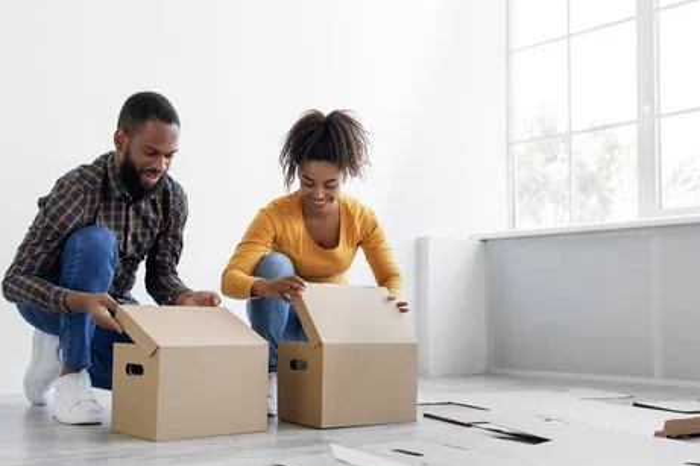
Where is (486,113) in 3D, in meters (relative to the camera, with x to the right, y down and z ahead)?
(0.62, -0.54, 3.88)

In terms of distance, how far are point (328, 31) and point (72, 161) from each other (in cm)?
118

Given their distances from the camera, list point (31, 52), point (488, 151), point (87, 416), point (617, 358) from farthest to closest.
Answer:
point (488, 151) > point (617, 358) > point (31, 52) > point (87, 416)

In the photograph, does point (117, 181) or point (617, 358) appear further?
point (617, 358)

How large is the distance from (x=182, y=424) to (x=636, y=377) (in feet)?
6.67

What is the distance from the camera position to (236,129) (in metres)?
3.06

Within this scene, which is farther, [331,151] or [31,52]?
[31,52]

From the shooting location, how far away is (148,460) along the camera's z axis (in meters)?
1.36

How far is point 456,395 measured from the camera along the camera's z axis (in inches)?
98.1

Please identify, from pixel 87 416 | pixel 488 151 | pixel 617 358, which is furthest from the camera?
pixel 488 151

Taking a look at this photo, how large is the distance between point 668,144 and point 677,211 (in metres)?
0.27

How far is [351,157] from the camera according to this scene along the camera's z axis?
205cm

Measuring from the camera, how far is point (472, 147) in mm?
3806

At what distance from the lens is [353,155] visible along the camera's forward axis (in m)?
2.06

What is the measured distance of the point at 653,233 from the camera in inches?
121

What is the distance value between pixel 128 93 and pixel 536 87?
1902 mm

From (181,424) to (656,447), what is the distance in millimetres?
844

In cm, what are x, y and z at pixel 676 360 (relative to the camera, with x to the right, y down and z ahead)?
(114, 44, 298)

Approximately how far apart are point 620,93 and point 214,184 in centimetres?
172

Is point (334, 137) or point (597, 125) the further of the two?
point (597, 125)

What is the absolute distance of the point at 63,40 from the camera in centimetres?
270

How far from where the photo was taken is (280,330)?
200cm

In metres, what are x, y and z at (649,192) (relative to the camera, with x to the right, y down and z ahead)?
(1.17, -0.16, 3.38)
